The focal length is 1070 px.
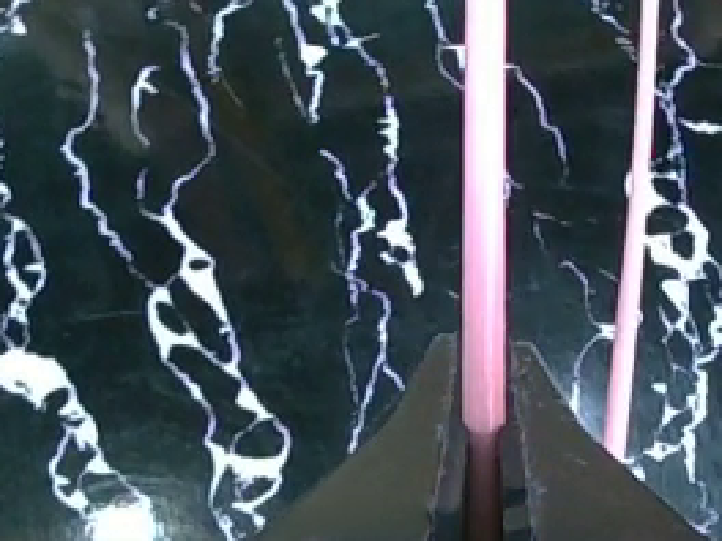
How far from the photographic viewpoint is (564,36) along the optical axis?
0.372m

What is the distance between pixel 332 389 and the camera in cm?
35.5

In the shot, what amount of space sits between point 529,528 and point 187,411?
283 mm

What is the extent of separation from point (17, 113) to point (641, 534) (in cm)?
33.1

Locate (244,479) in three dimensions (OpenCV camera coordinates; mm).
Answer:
(-36, 67, 352)

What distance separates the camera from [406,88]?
1.217 ft

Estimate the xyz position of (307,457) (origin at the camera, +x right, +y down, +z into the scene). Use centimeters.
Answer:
(-1.6, 6.0, 35.2)

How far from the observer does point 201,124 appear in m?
0.371

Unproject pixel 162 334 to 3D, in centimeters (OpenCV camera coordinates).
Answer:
(-6.3, 2.1, 36.0)

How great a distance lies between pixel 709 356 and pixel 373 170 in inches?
5.16

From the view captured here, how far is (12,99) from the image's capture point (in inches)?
14.73

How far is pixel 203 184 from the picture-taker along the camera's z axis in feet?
1.205

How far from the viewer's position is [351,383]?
35.5 centimetres

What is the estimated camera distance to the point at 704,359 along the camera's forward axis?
35.2 cm

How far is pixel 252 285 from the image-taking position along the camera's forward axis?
0.361 m

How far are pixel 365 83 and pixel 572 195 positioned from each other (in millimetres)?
82

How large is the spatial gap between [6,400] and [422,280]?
0.138m

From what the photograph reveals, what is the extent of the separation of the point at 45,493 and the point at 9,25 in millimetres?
157
